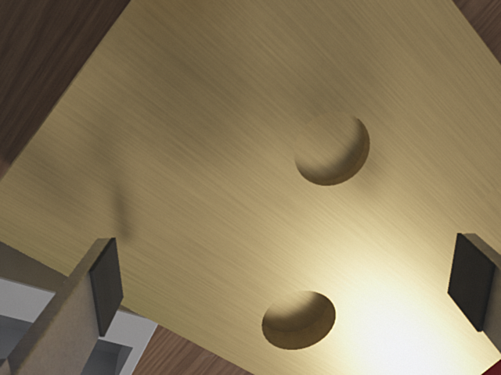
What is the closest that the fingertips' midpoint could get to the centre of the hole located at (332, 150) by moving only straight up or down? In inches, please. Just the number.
1.3
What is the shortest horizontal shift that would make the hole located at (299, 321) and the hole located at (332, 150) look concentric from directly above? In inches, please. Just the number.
2.8
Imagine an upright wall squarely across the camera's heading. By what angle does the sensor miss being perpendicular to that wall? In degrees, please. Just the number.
26
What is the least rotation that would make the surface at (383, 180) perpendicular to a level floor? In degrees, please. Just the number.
90
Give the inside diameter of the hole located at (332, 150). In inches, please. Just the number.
1.0
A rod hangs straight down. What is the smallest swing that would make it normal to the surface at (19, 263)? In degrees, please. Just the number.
90
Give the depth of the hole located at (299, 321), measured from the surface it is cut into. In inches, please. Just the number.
0.4
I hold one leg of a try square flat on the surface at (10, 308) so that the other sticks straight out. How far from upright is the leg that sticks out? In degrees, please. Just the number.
0
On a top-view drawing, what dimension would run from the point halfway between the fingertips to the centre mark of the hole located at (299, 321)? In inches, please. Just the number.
1.8
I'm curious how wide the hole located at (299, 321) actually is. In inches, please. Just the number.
1.2
